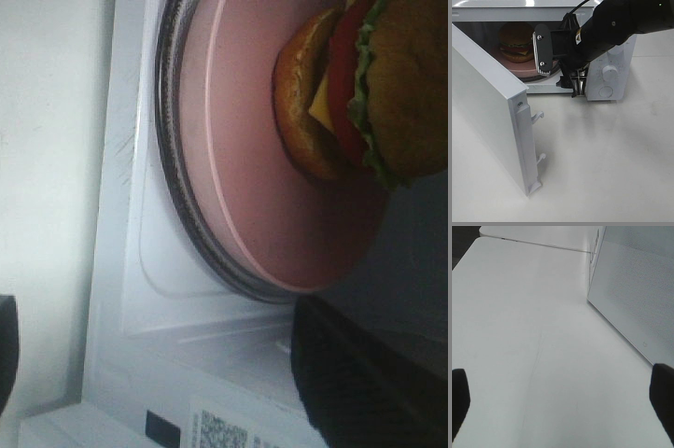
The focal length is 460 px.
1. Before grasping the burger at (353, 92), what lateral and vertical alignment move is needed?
Right by 4.1 inches; up by 1.6 inches.
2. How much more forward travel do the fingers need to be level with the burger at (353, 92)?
5.6 inches.
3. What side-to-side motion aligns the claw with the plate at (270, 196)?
Right by 2.8 inches.
